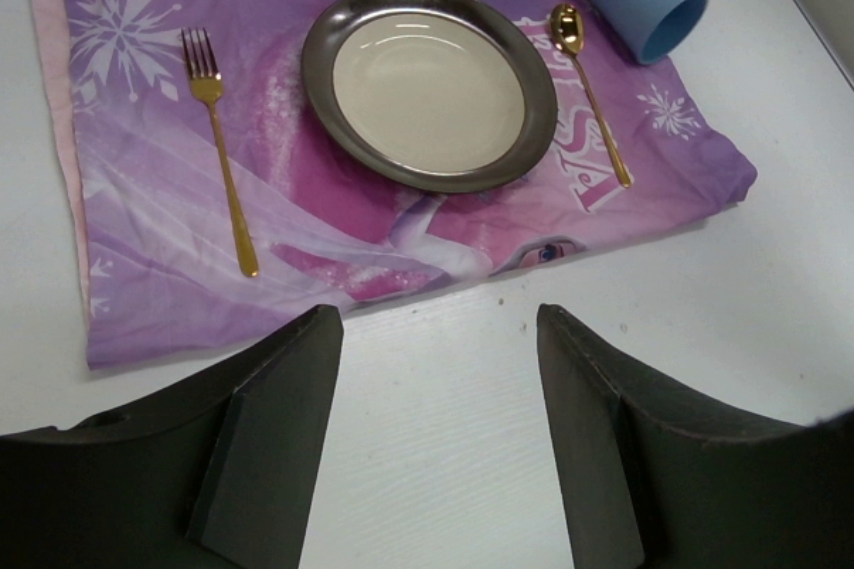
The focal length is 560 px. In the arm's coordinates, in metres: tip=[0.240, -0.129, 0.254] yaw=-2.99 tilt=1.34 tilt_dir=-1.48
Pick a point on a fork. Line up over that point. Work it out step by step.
Fork: pixel (240, 230)
Where the gripper would land: (351, 436)
Error right in the picture: about -0.089 m
Error up in the picture: about 0.136 m
Picture right, in the arm's axes = (cos(yaw), sin(yaw)) = (cos(-2.99), sin(-2.99)) = (-0.989, -0.151)
Picture up, in the arm's axes = (-sin(yaw), cos(yaw)) = (0.151, -0.989)
Move = error right * picture right + error up * picture up = -0.089 * (-0.989, -0.151) + 0.136 * (0.151, -0.989) = (0.109, -0.121) m
Target = tip + move = (0.240, -0.129) + (0.109, -0.121) = (0.349, -0.250) m
Length of the move = sqrt(0.109^2 + (-0.121)^2) = 0.163 m
Lined up to begin with (within 0.02 m)? 0.163 >= 0.02, so no
